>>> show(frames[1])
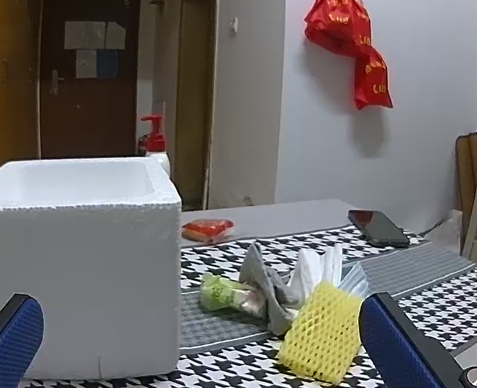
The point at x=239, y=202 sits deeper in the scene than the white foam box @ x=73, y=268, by 1.80 metres.
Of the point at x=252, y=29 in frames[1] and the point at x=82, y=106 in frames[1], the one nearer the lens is the point at x=252, y=29 in frames[1].
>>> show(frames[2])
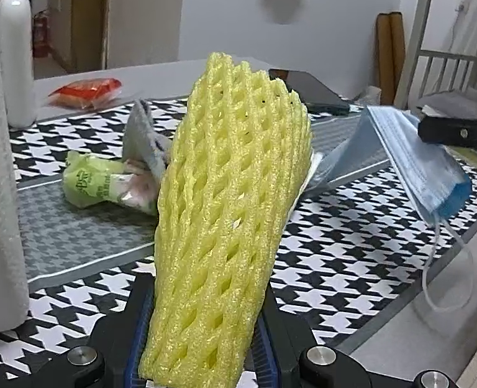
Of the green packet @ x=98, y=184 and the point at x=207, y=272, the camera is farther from the green packet @ x=98, y=184.
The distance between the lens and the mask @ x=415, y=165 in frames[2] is 0.24 metres.
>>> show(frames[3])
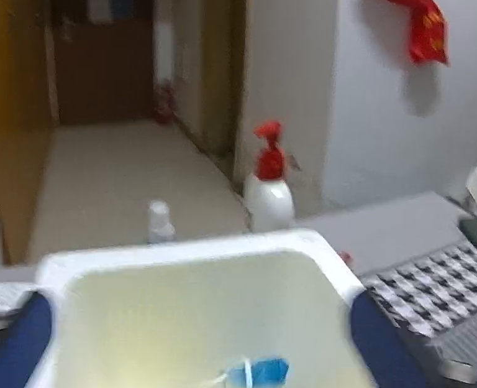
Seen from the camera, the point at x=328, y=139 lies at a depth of 1.47 metres.
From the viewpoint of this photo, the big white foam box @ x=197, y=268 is 0.22 metres away.
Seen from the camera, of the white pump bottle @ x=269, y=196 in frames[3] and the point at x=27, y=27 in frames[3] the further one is the point at x=27, y=27 in frames[3].
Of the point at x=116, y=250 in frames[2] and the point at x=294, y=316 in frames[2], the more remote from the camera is the point at x=116, y=250 in frames[2].
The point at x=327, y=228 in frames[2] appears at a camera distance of 0.29 metres.
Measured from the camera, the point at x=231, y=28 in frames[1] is 2.00 metres away.
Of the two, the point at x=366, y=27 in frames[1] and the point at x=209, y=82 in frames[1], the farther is the point at x=209, y=82 in frames[1].
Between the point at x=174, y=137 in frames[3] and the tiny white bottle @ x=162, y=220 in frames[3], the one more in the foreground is the tiny white bottle @ x=162, y=220 in frames[3].
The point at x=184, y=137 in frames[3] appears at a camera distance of 3.41 metres.
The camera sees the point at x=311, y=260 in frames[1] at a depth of 0.47 metres.
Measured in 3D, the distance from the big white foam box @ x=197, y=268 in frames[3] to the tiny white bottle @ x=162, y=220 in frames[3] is 0.14 metres.
